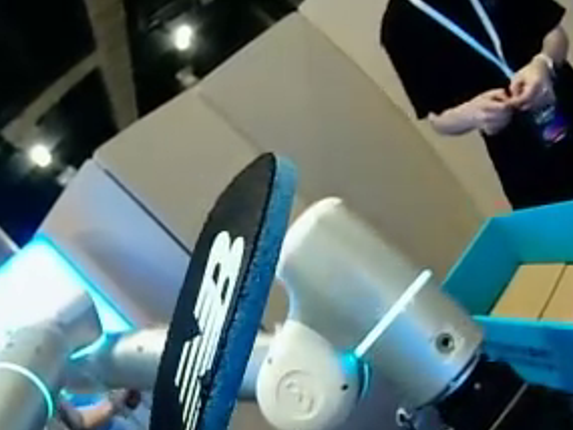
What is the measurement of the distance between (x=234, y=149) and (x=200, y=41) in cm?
363.9

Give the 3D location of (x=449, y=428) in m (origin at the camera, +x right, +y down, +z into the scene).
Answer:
(0.151, 0.170, 0.315)

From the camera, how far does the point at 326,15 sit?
2278mm

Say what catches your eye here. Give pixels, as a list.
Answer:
- insole (218,334)

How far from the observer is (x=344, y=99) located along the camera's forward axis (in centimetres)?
230.3

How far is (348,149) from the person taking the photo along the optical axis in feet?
7.395

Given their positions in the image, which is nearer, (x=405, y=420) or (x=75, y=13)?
(x=405, y=420)

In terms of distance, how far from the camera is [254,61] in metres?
2.226

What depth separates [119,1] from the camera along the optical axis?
4061 mm

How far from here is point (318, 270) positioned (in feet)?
1.131

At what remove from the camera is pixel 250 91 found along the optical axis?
2.189 metres

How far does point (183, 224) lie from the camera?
5.897 ft

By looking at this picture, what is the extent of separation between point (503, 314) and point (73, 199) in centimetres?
175.1

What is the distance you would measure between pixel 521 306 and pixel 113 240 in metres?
1.628

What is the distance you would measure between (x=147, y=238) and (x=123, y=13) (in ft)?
12.007

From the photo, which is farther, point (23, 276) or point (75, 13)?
point (75, 13)

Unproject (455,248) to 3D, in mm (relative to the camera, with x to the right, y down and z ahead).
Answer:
(985, 138, 2331)

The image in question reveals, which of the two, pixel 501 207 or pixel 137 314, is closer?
pixel 137 314
